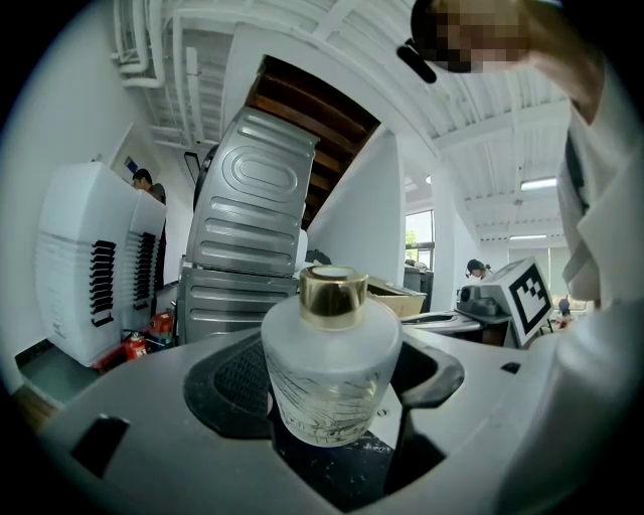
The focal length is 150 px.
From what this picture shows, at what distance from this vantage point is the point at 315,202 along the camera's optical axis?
2009 millimetres

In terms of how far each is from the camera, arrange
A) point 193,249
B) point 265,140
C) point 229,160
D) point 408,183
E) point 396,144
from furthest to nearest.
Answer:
point 408,183 → point 396,144 → point 265,140 → point 229,160 → point 193,249

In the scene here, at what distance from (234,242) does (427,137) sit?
1.95 metres

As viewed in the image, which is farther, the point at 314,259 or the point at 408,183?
the point at 408,183

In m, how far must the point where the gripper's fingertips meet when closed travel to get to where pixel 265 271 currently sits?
0.58

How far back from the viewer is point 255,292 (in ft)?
1.97

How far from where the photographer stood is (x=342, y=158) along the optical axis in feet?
5.23

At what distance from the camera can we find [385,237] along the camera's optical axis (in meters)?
1.23

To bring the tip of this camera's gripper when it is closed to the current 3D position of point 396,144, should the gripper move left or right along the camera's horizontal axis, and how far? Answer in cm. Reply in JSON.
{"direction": "right", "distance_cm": 69.6}

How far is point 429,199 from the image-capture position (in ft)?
15.15

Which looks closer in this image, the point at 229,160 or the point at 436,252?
the point at 229,160

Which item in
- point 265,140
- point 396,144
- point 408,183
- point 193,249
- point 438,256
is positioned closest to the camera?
point 193,249

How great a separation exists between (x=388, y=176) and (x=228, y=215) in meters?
1.35

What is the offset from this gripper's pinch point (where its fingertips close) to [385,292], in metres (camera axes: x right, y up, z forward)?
(0.363, -0.167, 0.758)

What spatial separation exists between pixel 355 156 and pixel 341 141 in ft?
0.76

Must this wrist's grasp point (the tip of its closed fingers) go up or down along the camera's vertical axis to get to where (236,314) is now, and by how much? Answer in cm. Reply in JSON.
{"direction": "down", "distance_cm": 19.0}

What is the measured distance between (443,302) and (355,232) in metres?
1.24

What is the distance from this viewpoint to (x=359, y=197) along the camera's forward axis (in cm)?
157.1

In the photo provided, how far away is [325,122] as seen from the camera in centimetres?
123.6

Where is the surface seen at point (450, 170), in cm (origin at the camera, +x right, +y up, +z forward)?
(173.2, 118.0, 156.9)

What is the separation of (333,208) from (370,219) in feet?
2.36

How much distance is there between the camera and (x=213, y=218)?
0.51 meters

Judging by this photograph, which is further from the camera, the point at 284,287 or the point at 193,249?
the point at 284,287

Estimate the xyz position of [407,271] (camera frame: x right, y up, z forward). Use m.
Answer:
(0.779, -0.144, 1.328)

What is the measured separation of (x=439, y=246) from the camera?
4.953 ft

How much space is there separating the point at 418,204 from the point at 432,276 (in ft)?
15.52

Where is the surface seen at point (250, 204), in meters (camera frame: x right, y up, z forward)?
(-0.315, 0.217, 0.588)
